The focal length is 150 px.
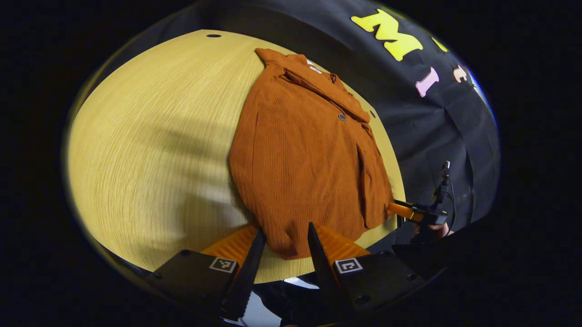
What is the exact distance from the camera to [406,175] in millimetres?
981

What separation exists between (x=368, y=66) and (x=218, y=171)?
0.750 metres

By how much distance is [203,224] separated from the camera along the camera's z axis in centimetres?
10.9

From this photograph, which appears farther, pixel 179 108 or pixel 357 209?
pixel 357 209

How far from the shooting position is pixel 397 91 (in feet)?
1.803

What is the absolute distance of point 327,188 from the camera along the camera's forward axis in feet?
0.672

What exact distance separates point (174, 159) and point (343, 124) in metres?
0.316

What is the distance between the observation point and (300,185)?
0.182 m

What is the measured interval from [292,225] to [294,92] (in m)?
0.256

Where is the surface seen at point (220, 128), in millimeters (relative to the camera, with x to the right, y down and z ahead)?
(-80, -50, 150)

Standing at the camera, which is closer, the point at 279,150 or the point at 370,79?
the point at 279,150

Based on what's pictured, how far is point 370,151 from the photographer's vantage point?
1.126ft

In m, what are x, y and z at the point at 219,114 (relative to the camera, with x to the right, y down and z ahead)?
(-0.086, -0.072, 0.154)

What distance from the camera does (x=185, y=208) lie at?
10.3cm

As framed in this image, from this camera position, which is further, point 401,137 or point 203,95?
point 401,137

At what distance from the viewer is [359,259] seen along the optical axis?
6.5 centimetres

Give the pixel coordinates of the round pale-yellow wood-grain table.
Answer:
(150, 150)

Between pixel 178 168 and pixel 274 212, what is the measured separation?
113 mm
